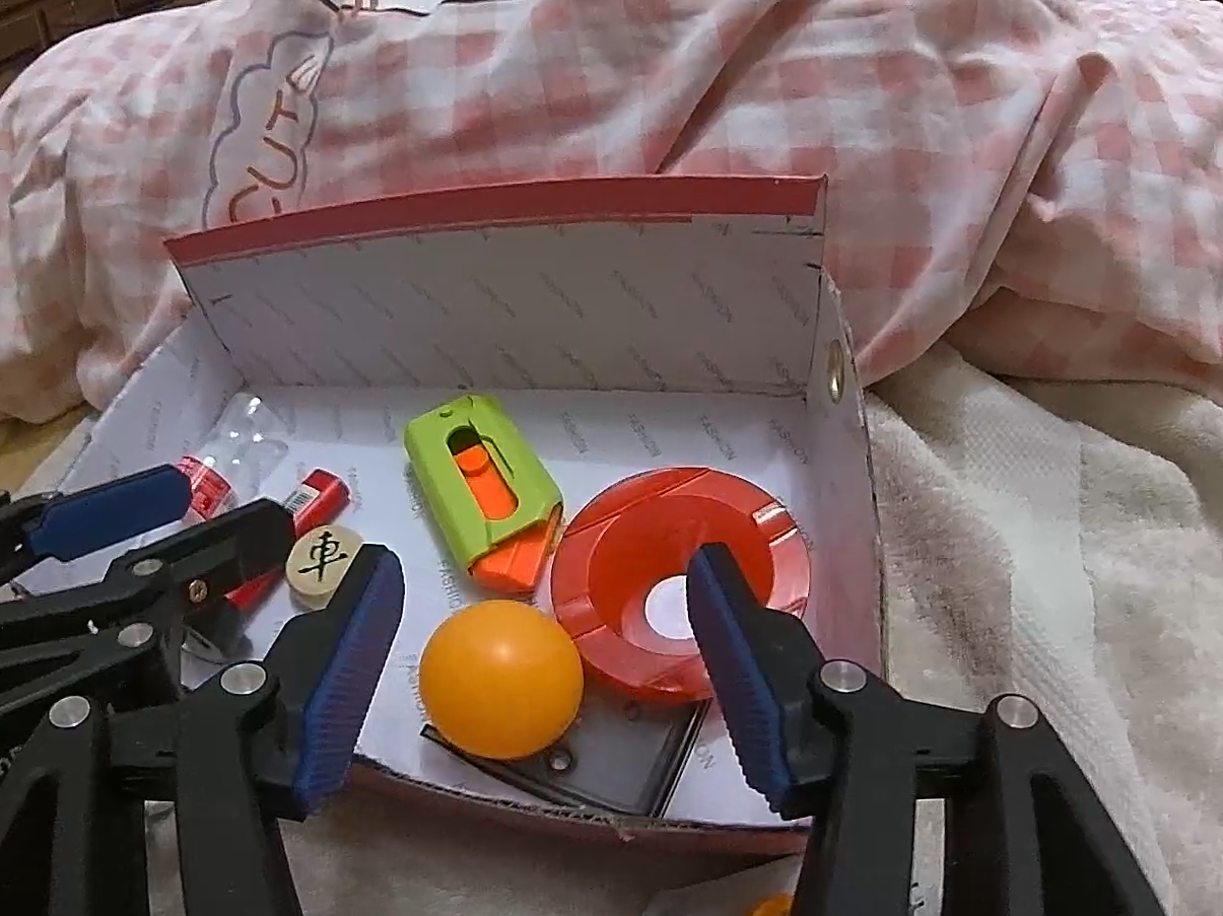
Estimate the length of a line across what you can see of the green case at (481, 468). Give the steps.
Real span ≈ 3.8 cm
Edges: (428, 501), (524, 442)
Apparent span = √((524 − 428)² + (501 − 442)²) = 113 px
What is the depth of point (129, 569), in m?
0.108
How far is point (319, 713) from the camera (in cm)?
6.7
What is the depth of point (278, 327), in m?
0.270
